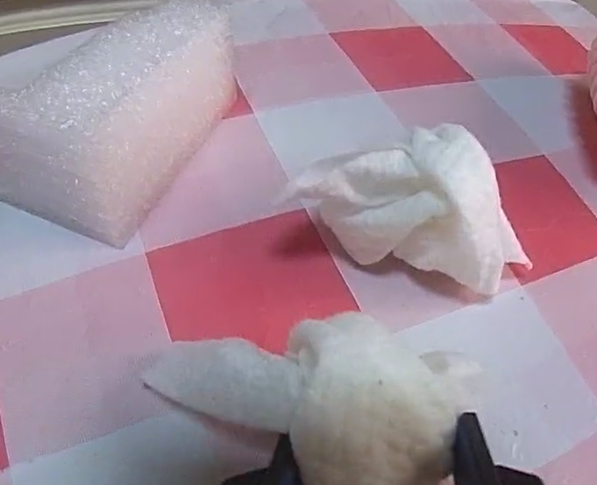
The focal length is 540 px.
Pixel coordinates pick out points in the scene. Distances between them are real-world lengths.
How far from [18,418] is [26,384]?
0.035 ft

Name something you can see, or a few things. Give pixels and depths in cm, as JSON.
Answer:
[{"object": "crumpled white tissue wad", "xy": [358, 414], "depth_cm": 10.4}, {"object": "white foam block", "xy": [95, 117], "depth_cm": 14.0}]

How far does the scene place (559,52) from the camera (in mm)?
292

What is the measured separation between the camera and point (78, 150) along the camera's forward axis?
141 mm

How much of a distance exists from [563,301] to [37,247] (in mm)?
185

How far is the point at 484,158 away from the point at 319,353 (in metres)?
0.077

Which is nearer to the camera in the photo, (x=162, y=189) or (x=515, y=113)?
(x=162, y=189)

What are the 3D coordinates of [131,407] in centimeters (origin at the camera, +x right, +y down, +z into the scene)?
(-4.8, 4.5, 14.1)

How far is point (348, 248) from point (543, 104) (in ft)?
0.506

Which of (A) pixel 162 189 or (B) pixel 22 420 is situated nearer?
(B) pixel 22 420

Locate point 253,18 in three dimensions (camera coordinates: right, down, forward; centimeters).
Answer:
(-2.7, -12.1, 27.4)

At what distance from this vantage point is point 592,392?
151 millimetres

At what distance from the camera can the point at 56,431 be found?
5.31 inches

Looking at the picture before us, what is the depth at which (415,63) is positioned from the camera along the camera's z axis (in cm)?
25.8

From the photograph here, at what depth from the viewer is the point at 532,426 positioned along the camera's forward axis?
143 millimetres

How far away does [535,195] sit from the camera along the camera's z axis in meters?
0.206

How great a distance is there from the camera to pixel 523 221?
0.641 feet

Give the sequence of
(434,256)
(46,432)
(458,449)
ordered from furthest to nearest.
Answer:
(434,256)
(46,432)
(458,449)
